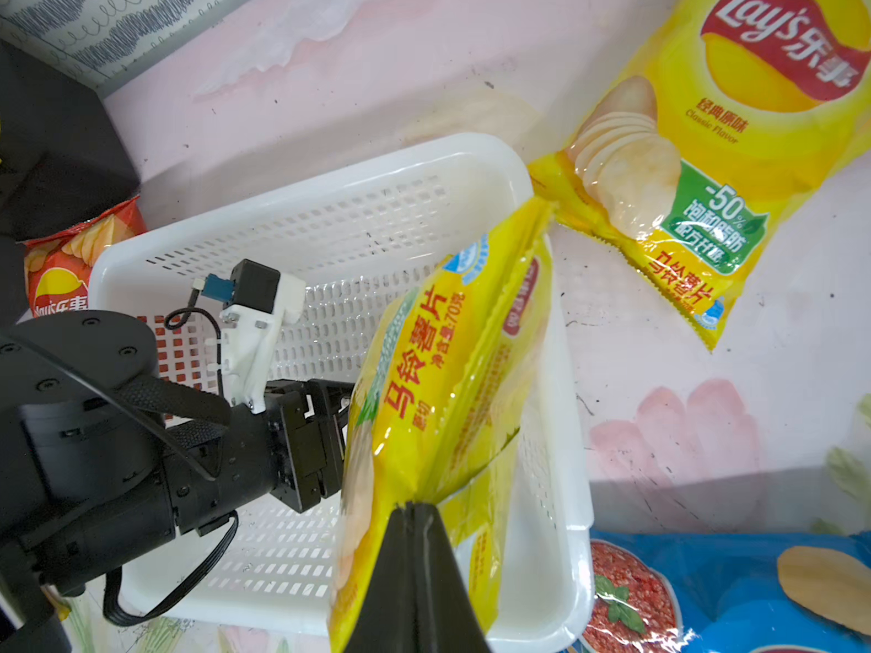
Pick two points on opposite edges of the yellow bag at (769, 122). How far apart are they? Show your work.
Actual span ≈ 12.1 cm
Edge pixels: (663, 27), (829, 176)
Span in the image = sqrt((829 - 663)^2 + (176 - 27)^2) = 223 px
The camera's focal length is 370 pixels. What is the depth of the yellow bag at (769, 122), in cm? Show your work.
Depth = focal length * actual span / span in the image = 370 * 12.1 / 223 = 20.1 cm
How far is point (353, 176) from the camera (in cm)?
23.0
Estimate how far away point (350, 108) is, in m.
0.35
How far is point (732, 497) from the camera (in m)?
0.25
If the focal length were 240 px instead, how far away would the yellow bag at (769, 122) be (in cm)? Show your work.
Depth = focal length * actual span / span in the image = 240 * 12.1 / 223 = 13.0 cm
